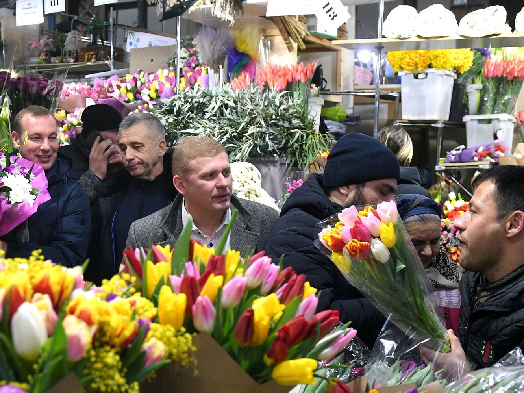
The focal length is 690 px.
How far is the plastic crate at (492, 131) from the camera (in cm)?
459.0
